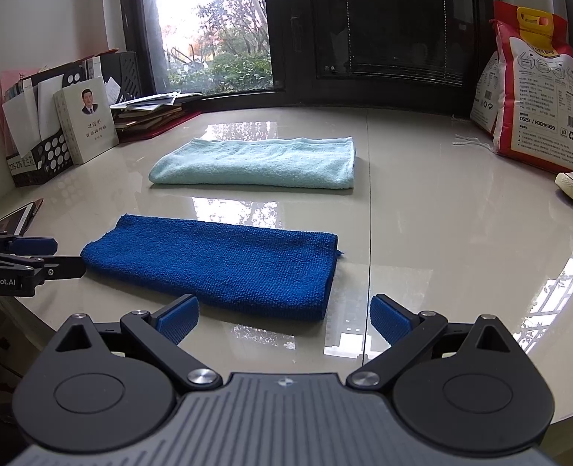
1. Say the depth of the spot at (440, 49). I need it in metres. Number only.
0.642
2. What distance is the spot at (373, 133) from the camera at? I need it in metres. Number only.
0.553
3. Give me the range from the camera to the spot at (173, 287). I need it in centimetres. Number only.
20.2
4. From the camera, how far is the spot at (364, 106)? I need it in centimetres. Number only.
80.6
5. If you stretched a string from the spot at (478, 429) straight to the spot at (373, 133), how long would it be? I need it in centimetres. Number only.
59.7
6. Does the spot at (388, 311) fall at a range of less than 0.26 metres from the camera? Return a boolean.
True
